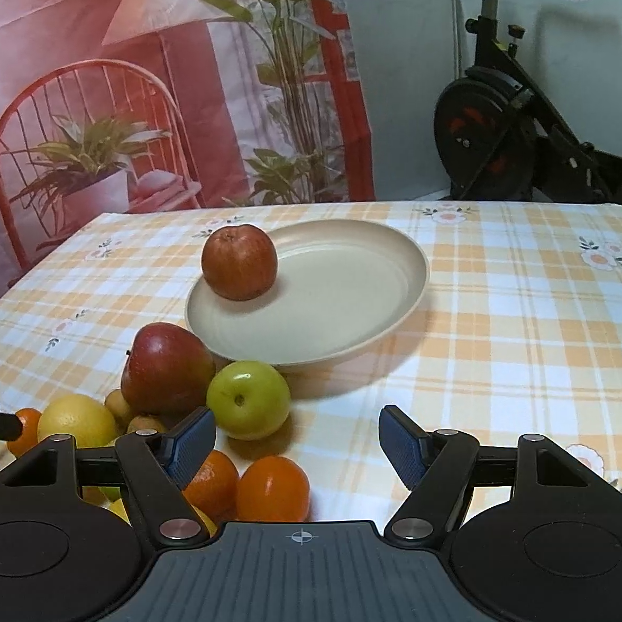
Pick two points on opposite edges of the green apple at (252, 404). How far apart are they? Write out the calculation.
True size: about 4.6 cm
Edge pixels: (230, 364), (269, 435)
Size in the image = sqrt((269 - 230)^2 + (435 - 364)^2) = 81 px
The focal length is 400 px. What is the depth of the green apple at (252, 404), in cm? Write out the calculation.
Distance from the camera = focal length * true size / size in the image = 400 * 4.6 / 81 = 22.7 cm
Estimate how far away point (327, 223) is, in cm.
38.1
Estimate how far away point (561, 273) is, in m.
0.288
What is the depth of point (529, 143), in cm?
95.2
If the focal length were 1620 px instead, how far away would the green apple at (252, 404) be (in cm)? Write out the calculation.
Distance from the camera = focal length * true size / size in the image = 1620 * 4.6 / 81 = 92.0 cm
